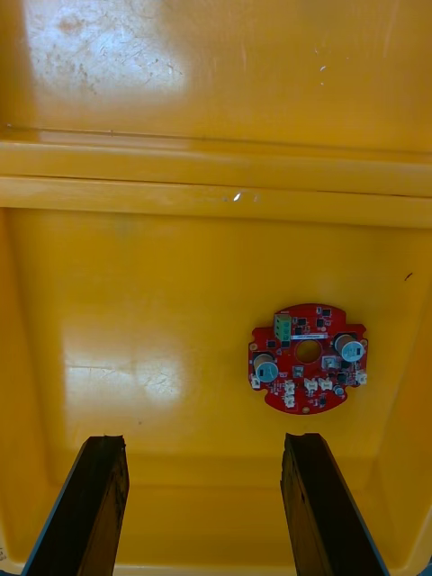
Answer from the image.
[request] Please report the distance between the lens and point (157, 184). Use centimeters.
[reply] 16.8 cm
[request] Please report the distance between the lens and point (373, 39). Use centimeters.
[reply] 20.0 cm
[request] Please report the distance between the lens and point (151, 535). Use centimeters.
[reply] 29.2 cm
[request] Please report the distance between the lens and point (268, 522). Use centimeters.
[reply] 30.7 cm
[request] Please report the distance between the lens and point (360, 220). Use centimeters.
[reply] 17.4 cm
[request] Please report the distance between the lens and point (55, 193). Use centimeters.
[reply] 17.0 cm
